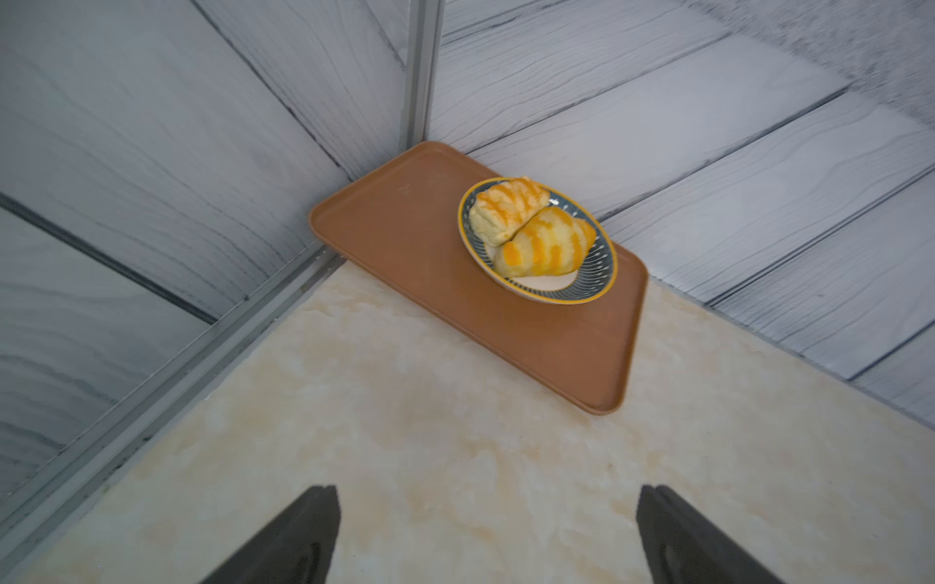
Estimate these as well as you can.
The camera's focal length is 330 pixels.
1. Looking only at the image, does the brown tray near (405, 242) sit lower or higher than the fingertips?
The brown tray near (405, 242) is higher in the image.
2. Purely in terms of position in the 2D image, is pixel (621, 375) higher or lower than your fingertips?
In the 2D image, pixel (621, 375) appears higher than the fingertips.
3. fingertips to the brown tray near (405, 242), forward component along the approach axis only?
0.294 metres.
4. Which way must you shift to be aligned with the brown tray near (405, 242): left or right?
Left for the brown tray near (405, 242).
